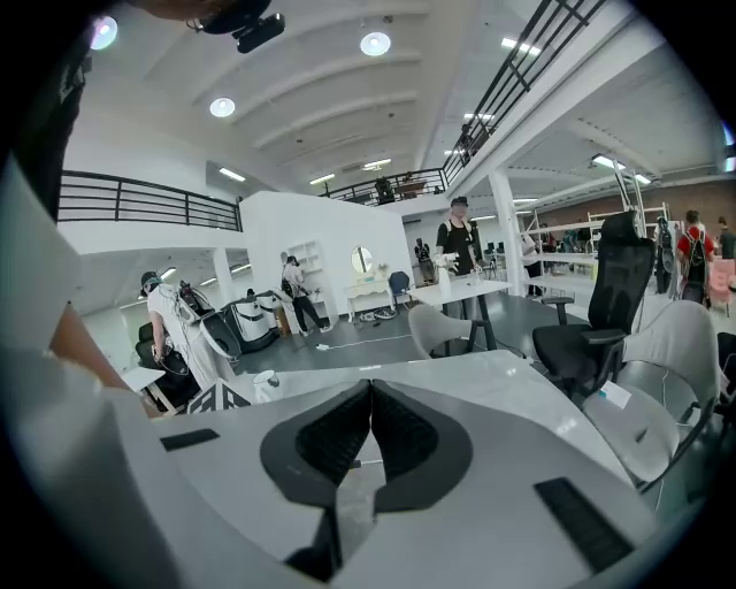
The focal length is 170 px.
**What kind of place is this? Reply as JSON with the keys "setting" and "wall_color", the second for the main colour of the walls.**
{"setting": "large indoor hall with an upper level", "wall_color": "white"}

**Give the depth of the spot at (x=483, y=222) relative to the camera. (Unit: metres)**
6.62

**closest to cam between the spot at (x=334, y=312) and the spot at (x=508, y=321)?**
spot at (x=508, y=321)

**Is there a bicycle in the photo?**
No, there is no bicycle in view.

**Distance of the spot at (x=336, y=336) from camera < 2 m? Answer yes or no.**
No.

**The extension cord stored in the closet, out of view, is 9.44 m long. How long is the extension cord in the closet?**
9.44 m

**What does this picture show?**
A wide-angle view past a gripper's closed black fingers shows a large white room where several people stand or work among tables, chairs and shelves.

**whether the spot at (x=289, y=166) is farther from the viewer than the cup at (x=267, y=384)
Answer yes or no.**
Yes.

